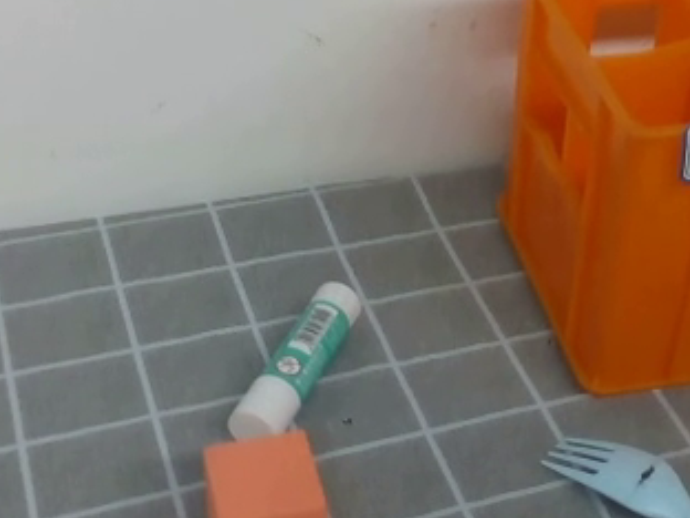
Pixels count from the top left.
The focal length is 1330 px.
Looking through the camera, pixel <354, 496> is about 509 millimeters away.
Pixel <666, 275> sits 512 millimeters from the camera.
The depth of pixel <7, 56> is 588 millimeters.
